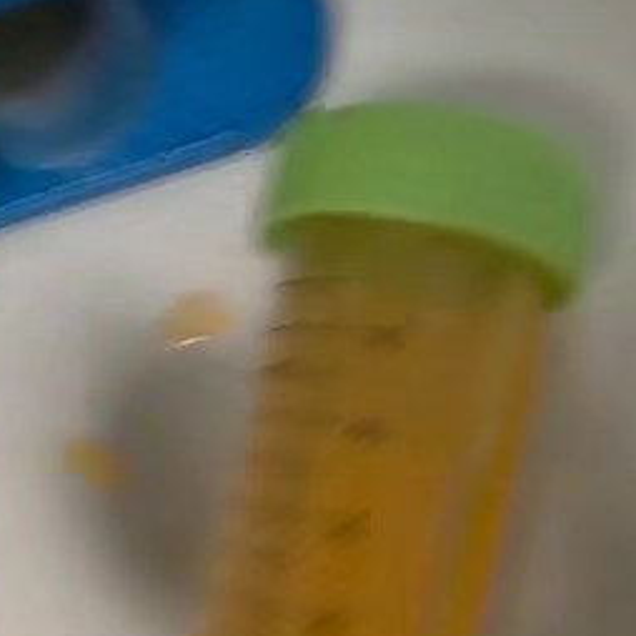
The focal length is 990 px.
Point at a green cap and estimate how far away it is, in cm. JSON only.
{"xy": [449, 169], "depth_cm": 10.0}
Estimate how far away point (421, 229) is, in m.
0.10
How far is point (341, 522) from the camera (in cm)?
10.2
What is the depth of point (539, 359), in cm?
11.6
